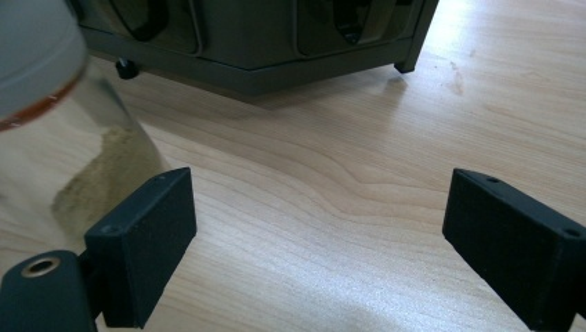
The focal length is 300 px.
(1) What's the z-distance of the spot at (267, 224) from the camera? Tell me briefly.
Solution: The spot at (267, 224) appears at a camera distance of 17.7 cm.
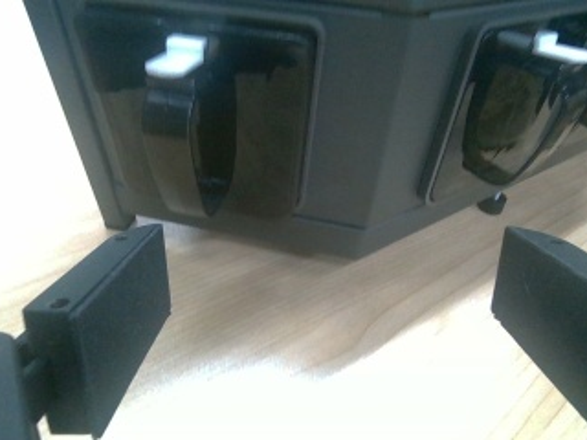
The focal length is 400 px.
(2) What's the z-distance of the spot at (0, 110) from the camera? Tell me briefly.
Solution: The spot at (0, 110) appears at a camera distance of 27.8 cm.
